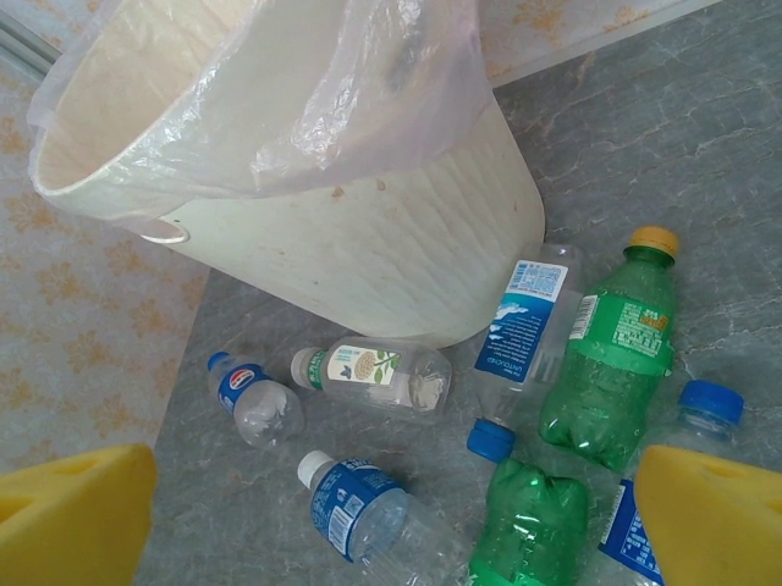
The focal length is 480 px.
If a cover slid in from the right edge of the image, would the white-labelled bottle located at (392, 377) be hidden after or before the blue-capped bottle located at (264, 408)?
Answer:
before
Numbering the items starting from the image's left edge, which gets number 1, the white-labelled bottle located at (392, 377) or the green bottle located at (620, 350)?
Answer:
the white-labelled bottle
Would pushing the blue-capped bottle located at (264, 408) toward the green bottle located at (620, 350) send it rightward in this image?
Answer:
yes
Making a collage where they overlap and the real depth order is kept, which of the blue-capped bottle located at (264, 408) or the green bottle located at (620, 350) goes behind?
Answer:
the blue-capped bottle
